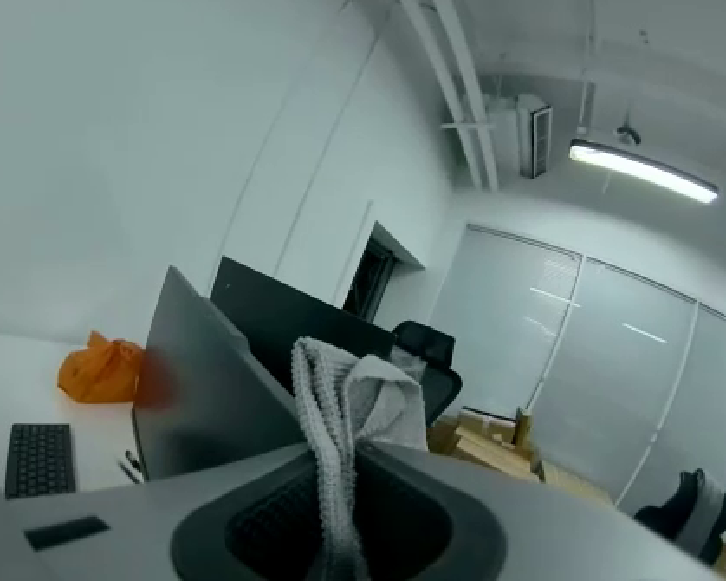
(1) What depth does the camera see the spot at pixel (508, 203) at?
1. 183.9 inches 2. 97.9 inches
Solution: 2
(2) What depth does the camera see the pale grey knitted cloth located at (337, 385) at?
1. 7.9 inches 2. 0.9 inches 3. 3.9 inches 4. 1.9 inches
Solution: 3
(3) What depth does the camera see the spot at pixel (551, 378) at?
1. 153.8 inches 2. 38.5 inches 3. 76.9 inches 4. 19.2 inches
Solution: 3
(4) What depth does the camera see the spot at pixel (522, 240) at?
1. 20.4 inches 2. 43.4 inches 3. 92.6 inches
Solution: 3
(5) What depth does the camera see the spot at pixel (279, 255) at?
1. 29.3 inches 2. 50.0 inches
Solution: 2
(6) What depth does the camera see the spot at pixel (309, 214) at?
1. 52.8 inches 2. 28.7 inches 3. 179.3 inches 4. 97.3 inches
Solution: 1
